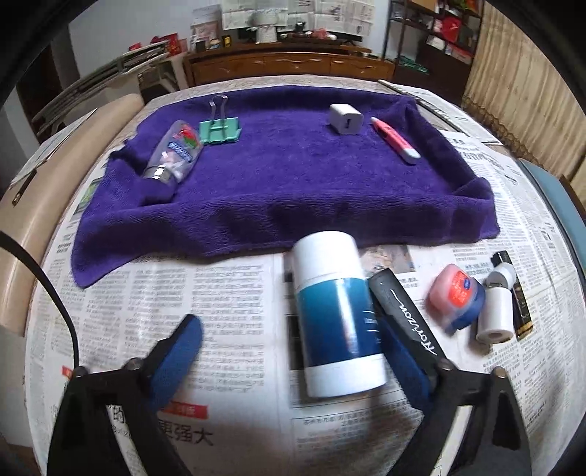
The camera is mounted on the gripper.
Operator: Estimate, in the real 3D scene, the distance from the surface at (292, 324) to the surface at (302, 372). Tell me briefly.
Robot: 2.7 centimetres or so.
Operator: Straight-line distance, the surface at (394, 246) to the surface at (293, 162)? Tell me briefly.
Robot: Roughly 10.8 centimetres.
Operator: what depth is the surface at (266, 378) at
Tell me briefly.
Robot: 10.2 centimetres, roughly.
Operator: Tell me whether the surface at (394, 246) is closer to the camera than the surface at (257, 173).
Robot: yes
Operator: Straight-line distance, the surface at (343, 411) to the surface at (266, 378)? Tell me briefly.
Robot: Around 4.4 centimetres, point to point.
